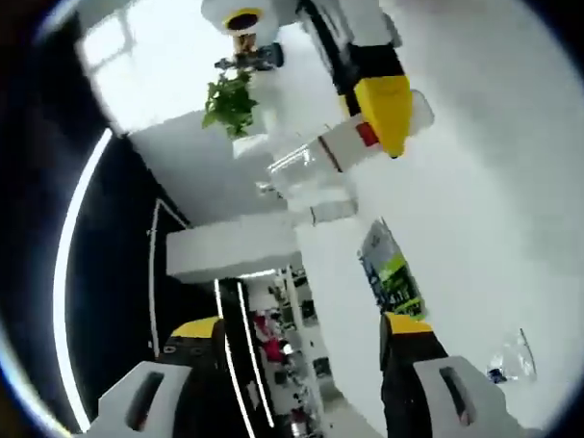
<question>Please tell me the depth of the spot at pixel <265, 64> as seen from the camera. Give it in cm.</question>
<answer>63.3 cm from the camera.</answer>
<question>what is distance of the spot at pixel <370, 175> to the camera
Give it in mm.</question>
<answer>Close to 280 mm.</answer>
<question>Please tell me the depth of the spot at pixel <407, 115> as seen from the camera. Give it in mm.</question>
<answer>I'd estimate 84 mm.</answer>
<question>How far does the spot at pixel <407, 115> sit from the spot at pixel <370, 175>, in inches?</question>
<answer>That's roughly 8.0 in.</answer>
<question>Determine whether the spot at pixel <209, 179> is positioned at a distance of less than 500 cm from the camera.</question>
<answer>Yep.</answer>
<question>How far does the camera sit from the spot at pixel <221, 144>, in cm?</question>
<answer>About 251.0 cm from the camera.</answer>
